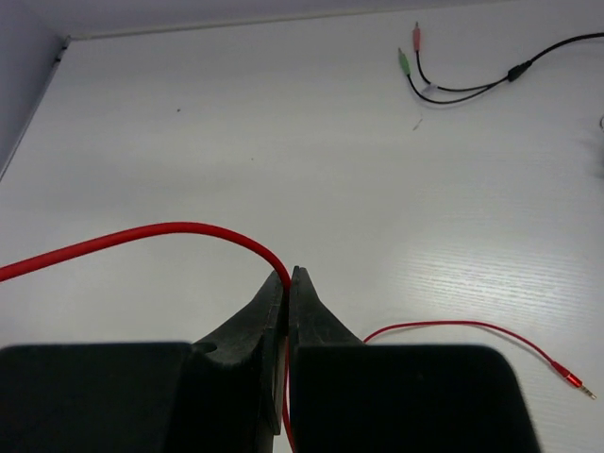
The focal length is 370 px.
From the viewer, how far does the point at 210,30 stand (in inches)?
23.58

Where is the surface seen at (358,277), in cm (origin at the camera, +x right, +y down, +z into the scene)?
(5.7, 5.1, 39.1)

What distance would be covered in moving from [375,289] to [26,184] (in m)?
0.56

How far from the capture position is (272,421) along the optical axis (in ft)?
0.21

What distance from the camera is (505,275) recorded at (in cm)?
35.4

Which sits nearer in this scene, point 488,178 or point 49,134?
point 488,178

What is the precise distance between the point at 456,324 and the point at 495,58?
0.32m

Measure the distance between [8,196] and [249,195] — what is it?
0.41m

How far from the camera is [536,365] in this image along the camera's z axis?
32.2cm

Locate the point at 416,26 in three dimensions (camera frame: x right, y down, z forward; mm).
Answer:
(150, -269, 490)

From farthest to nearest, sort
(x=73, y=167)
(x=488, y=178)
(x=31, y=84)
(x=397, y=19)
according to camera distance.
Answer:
1. (x=31, y=84)
2. (x=73, y=167)
3. (x=397, y=19)
4. (x=488, y=178)

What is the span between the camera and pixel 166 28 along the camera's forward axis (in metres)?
0.63

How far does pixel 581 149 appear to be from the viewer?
378 mm

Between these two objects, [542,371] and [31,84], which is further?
[31,84]

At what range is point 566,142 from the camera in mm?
385

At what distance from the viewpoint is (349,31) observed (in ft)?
1.70

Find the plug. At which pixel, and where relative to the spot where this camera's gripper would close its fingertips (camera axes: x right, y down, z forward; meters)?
[574,378], offset (0.232, 0.106, 0.160)

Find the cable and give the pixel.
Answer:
(171,230)

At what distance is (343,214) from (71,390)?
1.302 ft
